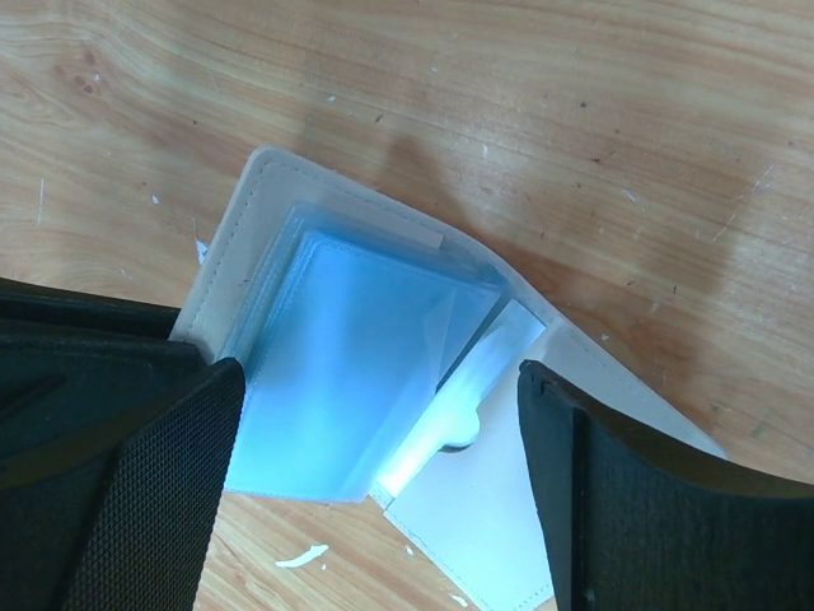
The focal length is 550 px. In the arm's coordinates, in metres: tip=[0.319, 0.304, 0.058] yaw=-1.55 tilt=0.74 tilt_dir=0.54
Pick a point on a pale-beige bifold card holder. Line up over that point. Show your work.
Pale-beige bifold card holder: pixel (378, 321)
Going straight down, the gripper lands at: (383, 371)
Error right in the picture: about 0.000 m
Error up in the picture: about 0.015 m
Picture right, in the arm's axes = (cos(yaw), sin(yaw)) = (cos(-1.55), sin(-1.55)) = (0.021, -1.000)
Picture up, in the arm's axes = (-sin(yaw), cos(yaw)) = (1.000, 0.021)
Move = error right * picture right + error up * picture up = 0.000 * (0.021, -1.000) + 0.015 * (1.000, 0.021) = (0.015, 0.000) m
Goal = tip + move = (0.319, 0.304) + (0.015, 0.000) = (0.334, 0.304) m
Length of the move = sqrt(0.015^2 + 0.000^2) = 0.015 m
Lined up already (within 0.02 m)? 0.015 < 0.02, so yes
